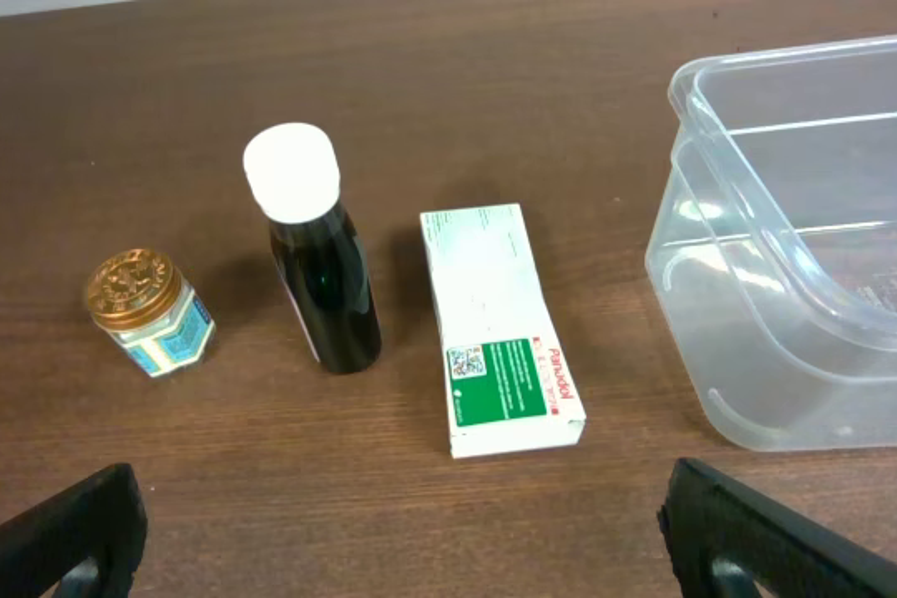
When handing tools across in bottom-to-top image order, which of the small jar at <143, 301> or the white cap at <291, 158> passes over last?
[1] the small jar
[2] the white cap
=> 2
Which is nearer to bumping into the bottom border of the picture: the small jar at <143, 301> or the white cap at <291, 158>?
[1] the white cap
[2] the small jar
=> 2
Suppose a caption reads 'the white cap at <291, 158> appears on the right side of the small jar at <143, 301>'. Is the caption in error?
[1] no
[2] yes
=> 1
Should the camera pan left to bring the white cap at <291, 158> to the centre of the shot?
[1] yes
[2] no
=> 1
